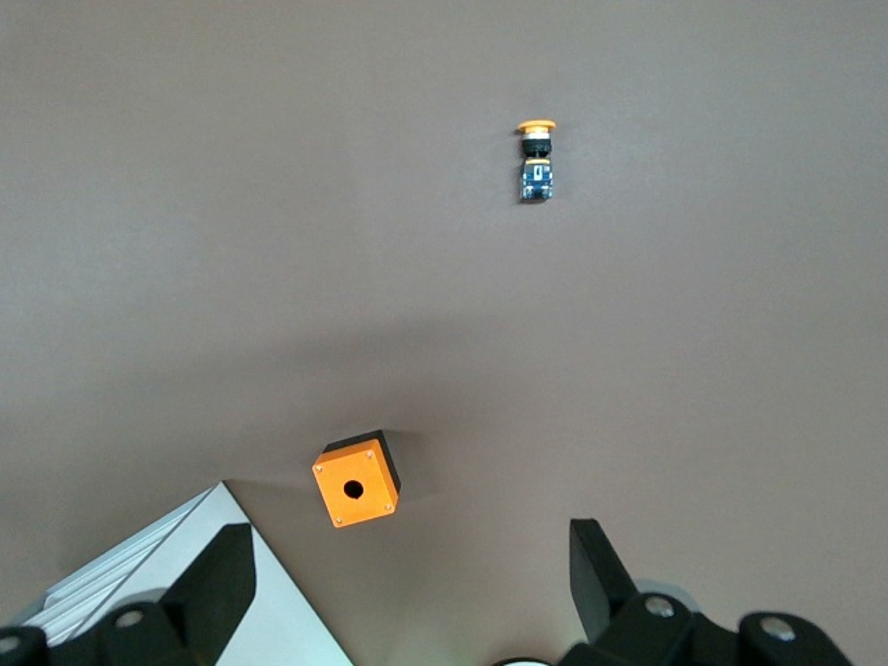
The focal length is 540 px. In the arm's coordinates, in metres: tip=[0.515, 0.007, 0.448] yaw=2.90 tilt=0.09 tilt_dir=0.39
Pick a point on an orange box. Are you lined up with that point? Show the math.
Orange box: at (355, 475)
Where the gripper would land: (461, 321)
Error right in the picture: about -0.114 m
Error up in the picture: about -0.159 m
Picture right, in the arm's axes = (cos(yaw), sin(yaw)) = (cos(2.90), sin(2.90)) = (-0.971, 0.239)
Picture up, in the arm's axes = (-sin(yaw), cos(yaw)) = (-0.239, -0.971)
Move = error right * picture right + error up * picture up = -0.114 * (-0.971, 0.239) + (-0.159) * (-0.239, -0.971) = (0.149, 0.127) m
New position = tip + move = (0.515, 0.007) + (0.149, 0.127) = (0.664, 0.134) m
Length of the move = sqrt(0.149^2 + 0.127^2) = 0.196 m
Lined up (within 0.02 m)? 0.196 >= 0.02, so no
